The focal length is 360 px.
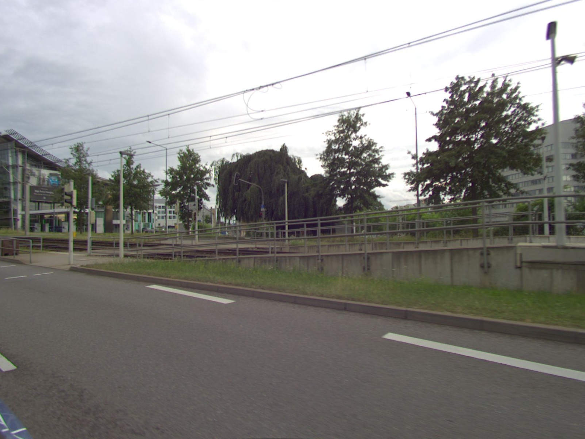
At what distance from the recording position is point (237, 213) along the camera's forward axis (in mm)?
40670

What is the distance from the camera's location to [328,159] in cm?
3318

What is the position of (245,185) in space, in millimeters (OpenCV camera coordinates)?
(-5183, -3648, 40368)

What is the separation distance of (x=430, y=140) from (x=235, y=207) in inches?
836

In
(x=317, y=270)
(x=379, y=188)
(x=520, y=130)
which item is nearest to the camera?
(x=317, y=270)

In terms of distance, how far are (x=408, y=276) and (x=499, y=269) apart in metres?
1.69

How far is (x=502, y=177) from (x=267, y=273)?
85.2 ft

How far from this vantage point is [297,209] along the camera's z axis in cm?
3716

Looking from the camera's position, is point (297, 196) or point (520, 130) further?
point (297, 196)

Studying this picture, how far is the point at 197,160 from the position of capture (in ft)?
146

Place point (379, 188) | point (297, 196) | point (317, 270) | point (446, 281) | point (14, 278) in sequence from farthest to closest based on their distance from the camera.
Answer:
1. point (297, 196)
2. point (379, 188)
3. point (14, 278)
4. point (317, 270)
5. point (446, 281)

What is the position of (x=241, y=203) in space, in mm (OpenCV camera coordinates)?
(-5534, -1676, 39160)

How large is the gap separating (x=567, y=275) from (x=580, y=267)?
228mm

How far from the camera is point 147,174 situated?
164ft

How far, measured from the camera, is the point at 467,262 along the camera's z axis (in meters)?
7.33

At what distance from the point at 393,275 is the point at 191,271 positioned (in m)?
5.21

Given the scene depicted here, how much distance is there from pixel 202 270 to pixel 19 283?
4877 mm

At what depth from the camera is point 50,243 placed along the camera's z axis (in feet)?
95.1

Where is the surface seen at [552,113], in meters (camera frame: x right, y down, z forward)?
(4.59, -1.82, 6.64)

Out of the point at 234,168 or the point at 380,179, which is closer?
the point at 380,179

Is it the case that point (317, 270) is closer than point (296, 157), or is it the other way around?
point (317, 270)

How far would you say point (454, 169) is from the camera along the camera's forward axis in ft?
92.6

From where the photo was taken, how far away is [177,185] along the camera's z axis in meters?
43.1
